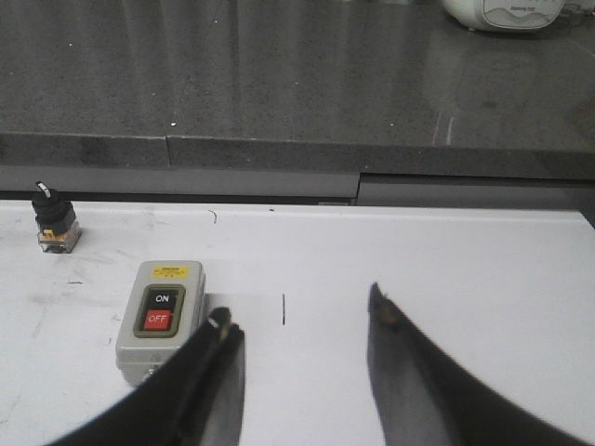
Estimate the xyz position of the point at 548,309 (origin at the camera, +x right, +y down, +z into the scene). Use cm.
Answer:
(25.1, 9.7, 45.7)

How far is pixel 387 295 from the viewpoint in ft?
1.512

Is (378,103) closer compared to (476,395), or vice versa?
(476,395)

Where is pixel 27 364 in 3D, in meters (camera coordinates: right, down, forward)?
(-0.220, 0.126, 0.381)

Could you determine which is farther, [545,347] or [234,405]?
[545,347]

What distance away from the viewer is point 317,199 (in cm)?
57.7

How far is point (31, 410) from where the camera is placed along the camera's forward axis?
0.351 meters

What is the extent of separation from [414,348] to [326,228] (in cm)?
45.2

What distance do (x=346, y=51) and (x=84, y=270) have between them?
20.29 inches

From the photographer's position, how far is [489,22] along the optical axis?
2.660ft

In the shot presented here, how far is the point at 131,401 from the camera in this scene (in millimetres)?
74

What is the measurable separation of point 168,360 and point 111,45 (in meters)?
0.732

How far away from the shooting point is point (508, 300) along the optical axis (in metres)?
0.464

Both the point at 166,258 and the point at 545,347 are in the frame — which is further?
the point at 166,258

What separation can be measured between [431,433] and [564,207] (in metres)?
0.616

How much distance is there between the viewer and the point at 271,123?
535mm

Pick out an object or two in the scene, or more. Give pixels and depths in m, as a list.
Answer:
- grey switch box [160,317]: 0.360 m

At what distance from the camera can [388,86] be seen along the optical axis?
0.637 metres
